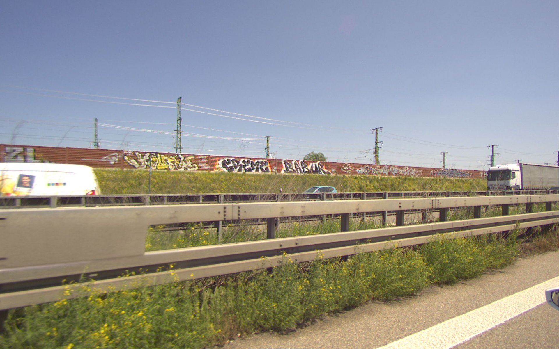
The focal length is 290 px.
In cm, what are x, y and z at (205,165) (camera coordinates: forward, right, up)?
(3739, -988, 138)

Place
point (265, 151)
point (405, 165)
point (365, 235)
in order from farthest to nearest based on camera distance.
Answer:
point (265, 151)
point (405, 165)
point (365, 235)

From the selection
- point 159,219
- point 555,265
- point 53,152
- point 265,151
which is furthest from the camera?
point 265,151

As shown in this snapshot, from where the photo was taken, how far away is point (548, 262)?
17.0 ft

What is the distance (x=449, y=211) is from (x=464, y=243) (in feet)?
12.3

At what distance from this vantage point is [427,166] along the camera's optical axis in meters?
61.7

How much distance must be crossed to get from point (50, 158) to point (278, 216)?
34589 mm

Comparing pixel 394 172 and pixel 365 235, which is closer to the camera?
pixel 365 235

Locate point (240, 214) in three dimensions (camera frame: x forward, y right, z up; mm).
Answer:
(3441, -500, -434)

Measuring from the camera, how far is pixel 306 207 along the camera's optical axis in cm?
392

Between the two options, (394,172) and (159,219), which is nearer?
(159,219)

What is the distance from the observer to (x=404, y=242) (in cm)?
460

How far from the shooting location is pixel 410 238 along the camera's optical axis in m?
4.70

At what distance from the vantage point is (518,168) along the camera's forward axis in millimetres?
33448

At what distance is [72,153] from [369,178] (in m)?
41.0

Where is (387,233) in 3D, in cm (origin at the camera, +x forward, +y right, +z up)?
(459, 169, -87)

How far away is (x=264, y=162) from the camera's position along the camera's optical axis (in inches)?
1642

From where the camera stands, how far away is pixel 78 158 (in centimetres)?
3047

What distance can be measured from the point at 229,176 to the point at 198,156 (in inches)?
196

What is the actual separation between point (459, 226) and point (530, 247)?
82.5 inches

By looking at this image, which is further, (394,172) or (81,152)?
(394,172)

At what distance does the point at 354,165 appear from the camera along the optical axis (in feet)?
167

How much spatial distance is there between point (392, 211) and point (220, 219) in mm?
3219
